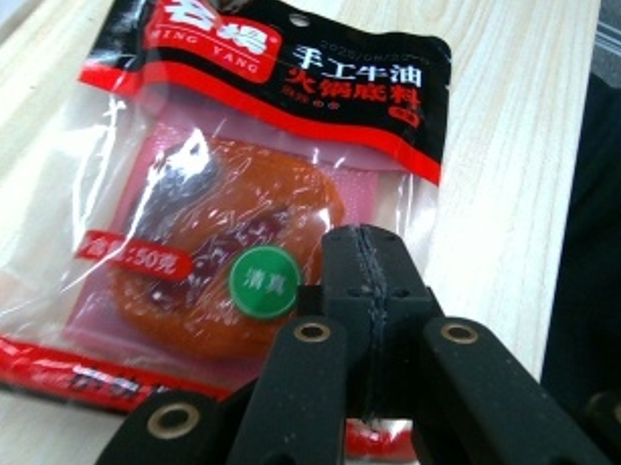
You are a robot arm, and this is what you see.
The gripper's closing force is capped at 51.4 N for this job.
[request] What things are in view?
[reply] A food package, a pale wooden surface, a black gripper
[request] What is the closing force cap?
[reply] The closing force is capped at 51.4 N.
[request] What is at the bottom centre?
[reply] It is a black gripper with brass-coloured rings at its joints.
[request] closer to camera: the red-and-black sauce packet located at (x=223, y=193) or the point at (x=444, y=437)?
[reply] Of the red-and-black sauce packet located at (x=223, y=193) and the point at (x=444, y=437), the lower depth value goes to the point at (x=444, y=437).
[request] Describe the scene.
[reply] A clear plastic package with red and black printing lies on a pale wood-grain surface, with an orange-brown block visible inside. A black gripper reaches in from the bottom, in front of the package. The area along the right side is dark.
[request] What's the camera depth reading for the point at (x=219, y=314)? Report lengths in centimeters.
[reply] Seen from the camera, the point at (x=219, y=314) lies at a depth of 11.3 cm.
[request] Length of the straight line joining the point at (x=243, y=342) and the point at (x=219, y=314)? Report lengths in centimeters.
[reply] The point at (x=219, y=314) lies at a distance from the point at (x=243, y=342) of about 1.8 cm.
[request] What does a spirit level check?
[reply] Whether a surface is level or plumb
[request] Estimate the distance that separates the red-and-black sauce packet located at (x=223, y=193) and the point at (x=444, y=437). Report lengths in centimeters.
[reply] Going straight from the red-and-black sauce packet located at (x=223, y=193) to the point at (x=444, y=437) covers 8.5 cm.
